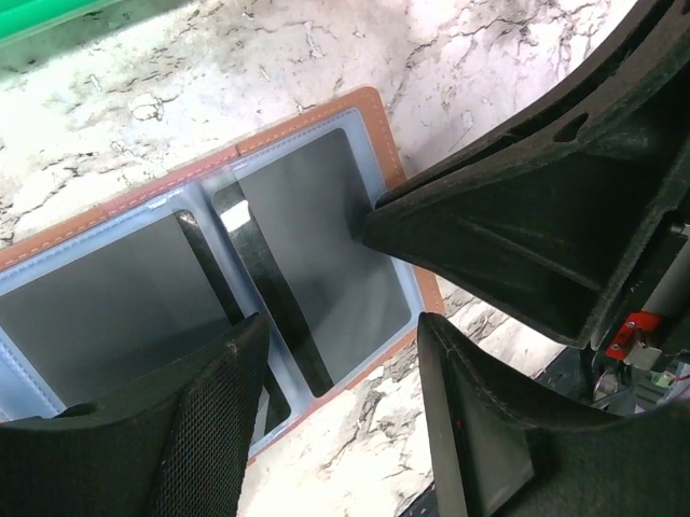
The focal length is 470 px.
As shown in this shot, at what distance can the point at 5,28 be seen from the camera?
9.1cm

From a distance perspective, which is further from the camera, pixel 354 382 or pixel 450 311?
pixel 450 311

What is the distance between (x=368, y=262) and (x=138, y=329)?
83mm

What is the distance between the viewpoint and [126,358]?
0.448 feet

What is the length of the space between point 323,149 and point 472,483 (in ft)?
0.385

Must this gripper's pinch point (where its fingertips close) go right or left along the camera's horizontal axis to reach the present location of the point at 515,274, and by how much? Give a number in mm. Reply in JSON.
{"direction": "right", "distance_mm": 54}

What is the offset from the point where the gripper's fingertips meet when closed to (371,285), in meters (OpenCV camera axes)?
(0.011, -0.010, 0.034)

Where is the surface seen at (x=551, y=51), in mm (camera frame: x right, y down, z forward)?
(101, -101, 223)

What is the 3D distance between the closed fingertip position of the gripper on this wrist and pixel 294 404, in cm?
4.5

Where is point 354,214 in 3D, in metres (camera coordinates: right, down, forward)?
(0.004, -0.016, 0.172)

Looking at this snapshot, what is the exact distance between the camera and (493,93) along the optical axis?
0.207 meters

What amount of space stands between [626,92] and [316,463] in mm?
172

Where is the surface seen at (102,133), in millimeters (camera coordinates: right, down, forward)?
(-66, -34, 130)

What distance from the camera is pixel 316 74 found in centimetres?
16.0

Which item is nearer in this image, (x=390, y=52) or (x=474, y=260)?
(x=474, y=260)

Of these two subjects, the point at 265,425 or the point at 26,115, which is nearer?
the point at 26,115

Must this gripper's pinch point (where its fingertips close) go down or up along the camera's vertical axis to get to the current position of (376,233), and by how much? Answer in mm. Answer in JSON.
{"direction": "up", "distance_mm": 29}

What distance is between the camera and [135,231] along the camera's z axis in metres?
0.136

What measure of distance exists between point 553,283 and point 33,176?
5.80 inches

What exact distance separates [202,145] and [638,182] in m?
0.120

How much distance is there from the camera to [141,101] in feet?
0.436

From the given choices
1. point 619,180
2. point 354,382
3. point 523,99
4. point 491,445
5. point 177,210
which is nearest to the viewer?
point 491,445

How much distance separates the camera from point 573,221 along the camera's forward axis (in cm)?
12.4

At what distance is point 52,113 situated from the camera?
122 millimetres

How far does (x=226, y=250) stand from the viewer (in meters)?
0.150

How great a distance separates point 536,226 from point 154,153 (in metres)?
0.112

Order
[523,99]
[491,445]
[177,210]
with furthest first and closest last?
[523,99], [177,210], [491,445]
